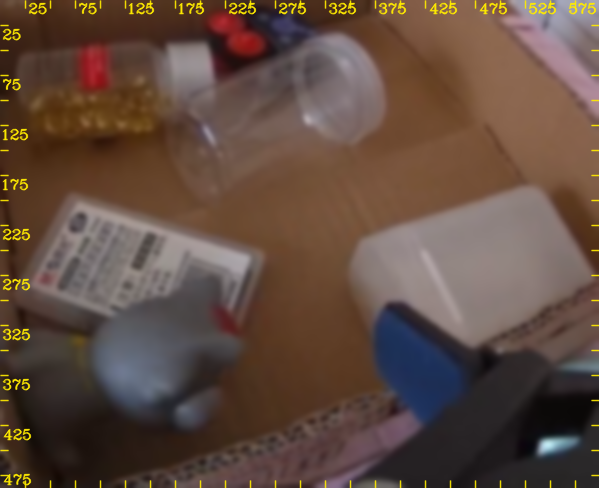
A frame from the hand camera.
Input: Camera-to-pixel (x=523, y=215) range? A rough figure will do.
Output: Somewhere near 25 centimetres.
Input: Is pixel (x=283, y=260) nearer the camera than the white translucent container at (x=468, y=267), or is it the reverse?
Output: The closer one is the white translucent container at (x=468, y=267).
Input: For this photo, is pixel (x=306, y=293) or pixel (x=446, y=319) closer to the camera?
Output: The closer one is pixel (x=446, y=319).
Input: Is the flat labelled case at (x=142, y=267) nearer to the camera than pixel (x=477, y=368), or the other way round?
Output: The closer one is pixel (x=477, y=368).
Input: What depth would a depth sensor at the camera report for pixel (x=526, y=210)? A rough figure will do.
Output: It's roughly 25 centimetres from the lens.
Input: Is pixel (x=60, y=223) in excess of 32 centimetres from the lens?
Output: no
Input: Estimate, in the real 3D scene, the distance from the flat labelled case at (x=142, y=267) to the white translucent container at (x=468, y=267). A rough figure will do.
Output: Roughly 12 centimetres.
